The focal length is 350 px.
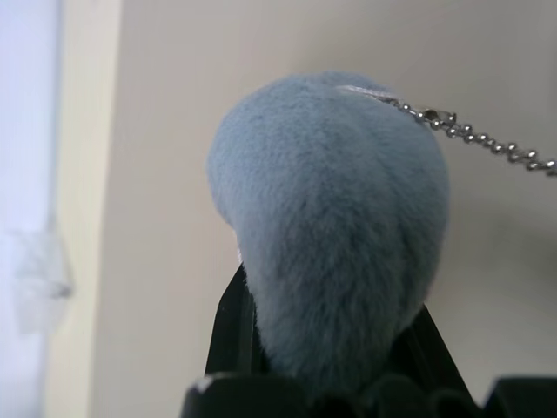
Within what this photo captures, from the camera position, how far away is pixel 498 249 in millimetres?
111

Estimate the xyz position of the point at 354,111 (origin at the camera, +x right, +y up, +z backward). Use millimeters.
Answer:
(15, 20, -68)

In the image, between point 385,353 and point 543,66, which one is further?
point 543,66

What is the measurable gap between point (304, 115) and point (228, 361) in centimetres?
4.6

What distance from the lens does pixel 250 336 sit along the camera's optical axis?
0.201 feet

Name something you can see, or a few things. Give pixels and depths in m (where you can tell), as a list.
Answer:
- bead chain (475,138)
- grey-blue fluffy pom-pom (335,218): 0.056 m

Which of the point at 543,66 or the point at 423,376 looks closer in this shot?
the point at 423,376

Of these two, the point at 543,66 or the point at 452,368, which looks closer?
the point at 452,368

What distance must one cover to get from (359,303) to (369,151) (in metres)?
0.027

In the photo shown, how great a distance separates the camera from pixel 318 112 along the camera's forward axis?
6.5 cm

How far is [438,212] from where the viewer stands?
2.51 inches

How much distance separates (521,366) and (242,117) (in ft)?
0.402

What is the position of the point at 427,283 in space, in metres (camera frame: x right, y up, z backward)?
(0.028, -0.014, -0.065)

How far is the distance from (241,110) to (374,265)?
0.044 metres

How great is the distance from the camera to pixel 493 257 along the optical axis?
0.111 meters

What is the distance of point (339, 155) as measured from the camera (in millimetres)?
60

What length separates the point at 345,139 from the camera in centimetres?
6.2

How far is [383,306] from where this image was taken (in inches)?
2.29
